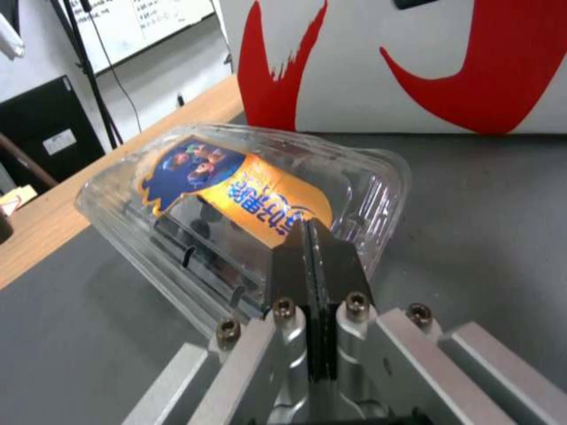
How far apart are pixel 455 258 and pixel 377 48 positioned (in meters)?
0.134

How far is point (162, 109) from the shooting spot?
2419 mm

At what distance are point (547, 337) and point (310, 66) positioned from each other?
212 mm

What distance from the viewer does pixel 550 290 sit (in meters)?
0.104

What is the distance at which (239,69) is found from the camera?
308 mm

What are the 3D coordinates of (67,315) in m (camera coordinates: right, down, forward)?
(-0.149, 0.051, 0.194)

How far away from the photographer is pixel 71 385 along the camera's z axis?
150 millimetres

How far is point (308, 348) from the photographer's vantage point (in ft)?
0.328

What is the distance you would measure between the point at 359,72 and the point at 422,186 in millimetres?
98

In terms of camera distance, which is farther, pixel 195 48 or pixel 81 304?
pixel 195 48

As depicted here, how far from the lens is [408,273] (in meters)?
0.129

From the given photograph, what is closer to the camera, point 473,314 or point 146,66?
point 473,314

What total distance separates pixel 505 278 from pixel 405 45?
0.442ft

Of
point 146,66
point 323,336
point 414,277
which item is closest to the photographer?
point 323,336

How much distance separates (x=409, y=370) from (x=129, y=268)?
0.655 feet

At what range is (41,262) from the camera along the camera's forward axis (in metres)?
0.264

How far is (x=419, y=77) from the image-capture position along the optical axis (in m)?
0.202

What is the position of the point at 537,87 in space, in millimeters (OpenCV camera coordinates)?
(149, -57, 168)

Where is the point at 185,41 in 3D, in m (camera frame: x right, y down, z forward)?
(-0.843, -1.110, 2.423)

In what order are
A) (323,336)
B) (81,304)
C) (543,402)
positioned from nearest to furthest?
(543,402) → (323,336) → (81,304)

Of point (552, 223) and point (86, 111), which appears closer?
point (552, 223)

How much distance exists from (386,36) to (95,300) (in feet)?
0.802

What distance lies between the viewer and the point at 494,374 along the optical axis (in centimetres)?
6.5
